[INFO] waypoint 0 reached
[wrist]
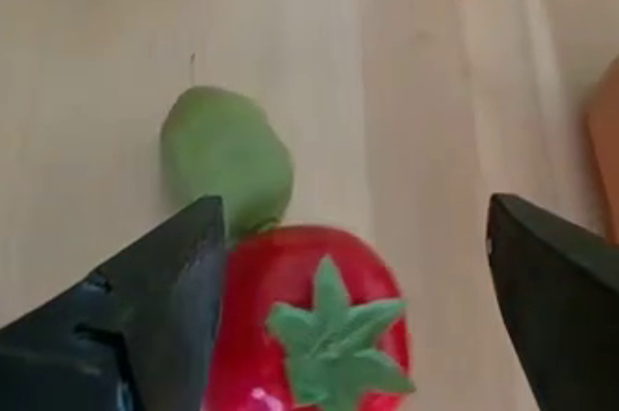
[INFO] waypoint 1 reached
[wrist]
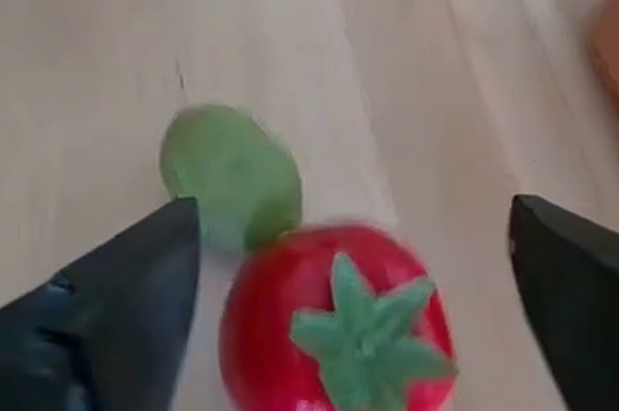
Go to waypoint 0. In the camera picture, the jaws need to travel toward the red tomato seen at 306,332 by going down.
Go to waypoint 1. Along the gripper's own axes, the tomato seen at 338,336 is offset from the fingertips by 0.000 m left, 0.048 m down and 0.030 m forward.
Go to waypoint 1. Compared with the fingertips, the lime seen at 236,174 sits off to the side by 0.031 m left.
